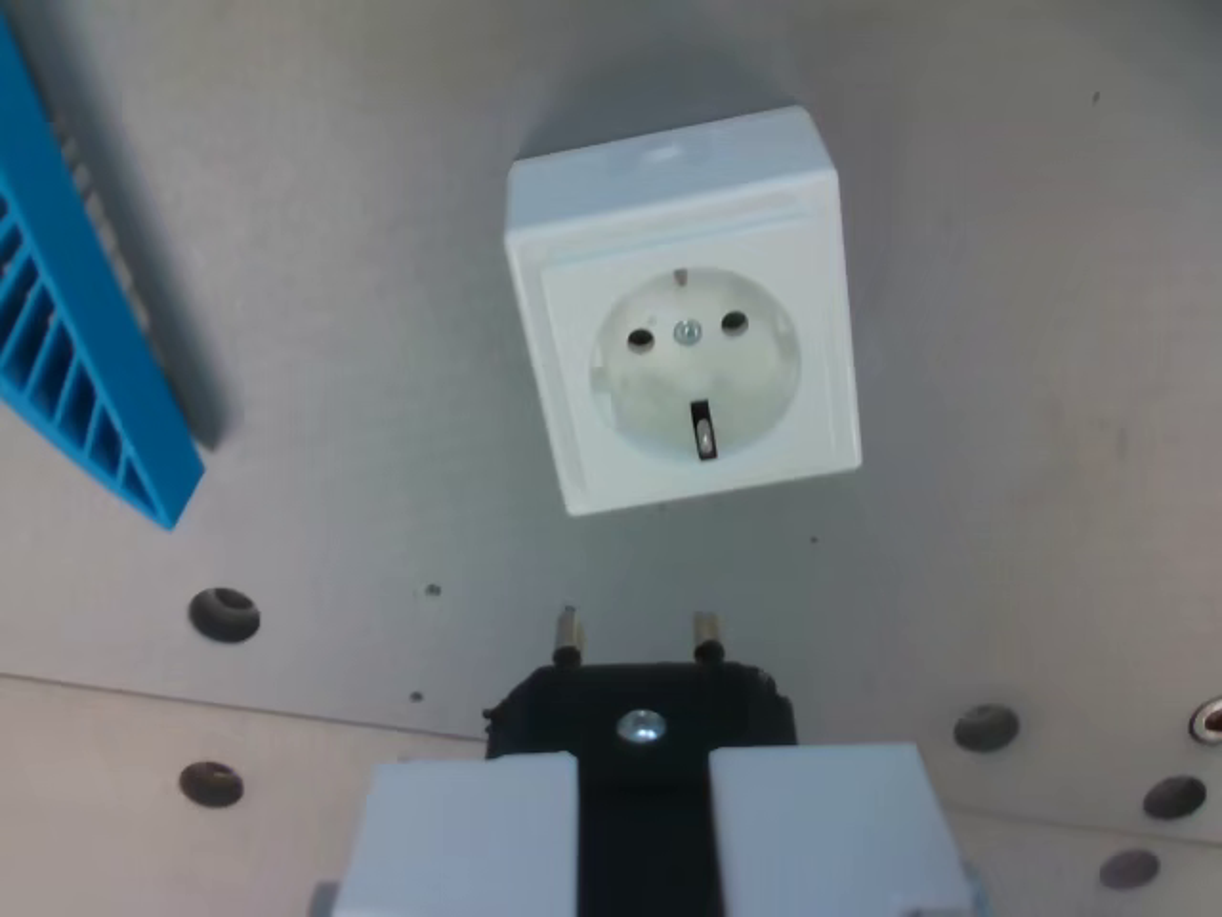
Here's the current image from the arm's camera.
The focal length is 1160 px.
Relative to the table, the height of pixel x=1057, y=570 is 0 cm.
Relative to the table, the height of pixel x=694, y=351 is 3 cm.
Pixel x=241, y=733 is 0 cm above the table.
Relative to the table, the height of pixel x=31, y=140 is 2 cm.
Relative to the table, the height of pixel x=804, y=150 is 3 cm.
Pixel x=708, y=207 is 5 cm above the table.
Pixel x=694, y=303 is 4 cm above the table.
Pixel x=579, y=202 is 4 cm above the table.
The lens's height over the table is 25 cm.
